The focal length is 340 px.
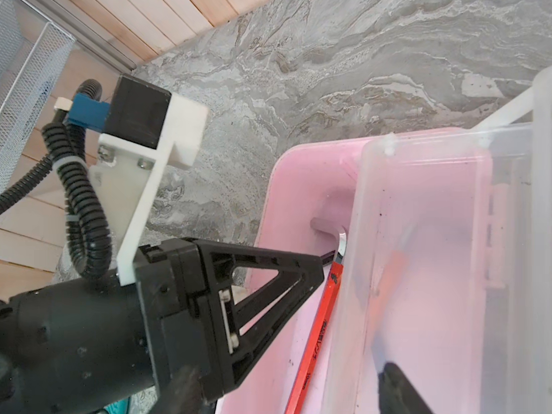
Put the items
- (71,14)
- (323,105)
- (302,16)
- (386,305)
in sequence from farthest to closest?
(71,14) → (302,16) → (323,105) → (386,305)

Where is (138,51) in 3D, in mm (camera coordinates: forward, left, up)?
(750, 308, 328)

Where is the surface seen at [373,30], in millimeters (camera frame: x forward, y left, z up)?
(358, -106, 180)

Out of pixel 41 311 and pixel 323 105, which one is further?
pixel 323 105

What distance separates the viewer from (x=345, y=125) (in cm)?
33.8

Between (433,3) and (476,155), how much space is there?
223mm

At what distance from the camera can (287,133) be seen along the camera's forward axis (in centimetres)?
38.6

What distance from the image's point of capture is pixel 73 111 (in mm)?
151

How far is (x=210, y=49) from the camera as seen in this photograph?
22.32 inches

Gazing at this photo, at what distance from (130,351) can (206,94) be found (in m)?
0.439

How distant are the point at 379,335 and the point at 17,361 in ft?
0.525

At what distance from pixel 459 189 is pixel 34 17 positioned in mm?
778

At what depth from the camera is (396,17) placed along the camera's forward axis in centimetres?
34.4

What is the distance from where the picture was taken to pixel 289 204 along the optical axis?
0.931 ft

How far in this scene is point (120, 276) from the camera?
0.499 feet

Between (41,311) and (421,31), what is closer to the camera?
(41,311)

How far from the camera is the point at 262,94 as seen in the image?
438mm

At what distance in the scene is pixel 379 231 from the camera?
0.197 m

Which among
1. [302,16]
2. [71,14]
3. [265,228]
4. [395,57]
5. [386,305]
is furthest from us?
[71,14]

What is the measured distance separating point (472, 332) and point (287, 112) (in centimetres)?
30.0

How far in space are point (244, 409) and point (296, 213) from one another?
142 millimetres

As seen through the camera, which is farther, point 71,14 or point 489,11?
point 71,14

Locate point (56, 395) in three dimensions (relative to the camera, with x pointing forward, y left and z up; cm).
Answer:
(13.8, 8.6, -6.9)
